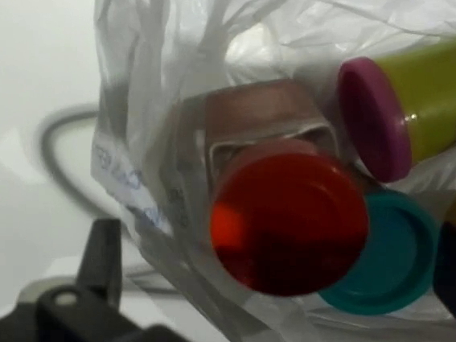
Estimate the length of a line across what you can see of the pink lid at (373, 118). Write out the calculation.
Physical size ≈ 4.9 cm
Edge pixels: (350, 60), (398, 179)
Size in the image = √((398 - 350)² + (179 - 60)²) = 128 px
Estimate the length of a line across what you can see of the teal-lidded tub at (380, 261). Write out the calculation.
Physical size ≈ 4.8 cm
Edge pixels: (362, 315), (417, 202)
Size in the image = √((417 - 362)² + (315 - 202)²) = 126 px
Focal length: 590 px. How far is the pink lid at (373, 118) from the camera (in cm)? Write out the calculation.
Depth = focal length × physical size / size in the image = 590 × 4.9 / 128 = 22.6 cm
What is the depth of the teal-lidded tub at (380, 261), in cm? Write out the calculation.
Depth = focal length × physical size / size in the image = 590 × 4.8 / 126 = 22.5 cm
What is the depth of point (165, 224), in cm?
18.4
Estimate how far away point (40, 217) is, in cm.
28.7
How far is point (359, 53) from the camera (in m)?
0.24
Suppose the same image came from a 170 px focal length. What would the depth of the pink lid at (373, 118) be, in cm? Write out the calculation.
Depth = focal length × physical size / size in the image = 170 × 4.9 / 128 = 6.5 cm
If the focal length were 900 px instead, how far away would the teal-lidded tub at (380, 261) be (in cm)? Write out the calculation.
Depth = focal length × physical size / size in the image = 900 × 4.8 / 126 = 34.3 cm
